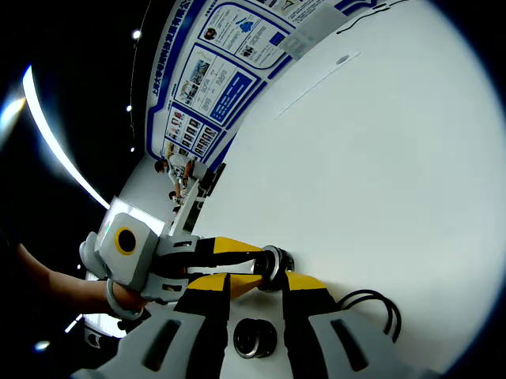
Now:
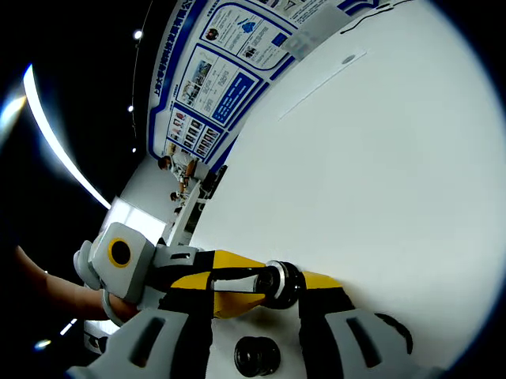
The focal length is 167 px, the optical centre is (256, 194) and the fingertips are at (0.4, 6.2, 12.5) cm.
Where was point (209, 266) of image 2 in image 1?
[210, 252]
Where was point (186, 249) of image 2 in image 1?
[189, 238]
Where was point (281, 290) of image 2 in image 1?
[275, 272]
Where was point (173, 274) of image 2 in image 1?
[177, 260]
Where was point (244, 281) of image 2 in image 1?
[242, 266]
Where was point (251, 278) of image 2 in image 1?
[248, 262]
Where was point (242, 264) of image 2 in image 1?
[240, 248]
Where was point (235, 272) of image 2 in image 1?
[233, 257]
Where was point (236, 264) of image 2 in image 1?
[234, 248]
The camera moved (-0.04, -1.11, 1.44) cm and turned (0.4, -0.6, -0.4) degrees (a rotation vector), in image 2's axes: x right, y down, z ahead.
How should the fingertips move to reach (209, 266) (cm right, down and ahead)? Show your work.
Same point in image 1: (210, 252)
Lens distortion: too large to triangulate
Estimated depth ≈ 13.6 cm
Right of the camera ≈ -4.1 cm
Down from the camera ≈ 6.4 cm
From the fingertips = (right, down, depth) - fingertips = (-4.1, 6.4, 13.6) - (0.4, 6.2, 12.5) = (-4.5, 0.2, 1.1) cm
Would closing now pinch that exact spot? maybe
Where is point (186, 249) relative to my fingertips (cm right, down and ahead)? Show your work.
Same point in image 1: (189, 238)
Lens distortion: too large to triangulate
Estimated depth ≈ 15.5 cm
Right of the camera ≈ -7.1 cm
Down from the camera ≈ 5.7 cm
From the fingertips = (right, down, depth) - fingertips = (-7.1, 5.7, 15.5) - (0.4, 6.2, 12.5) = (-7.5, -0.5, 3.0) cm
Would closing now pinch that exact spot? no
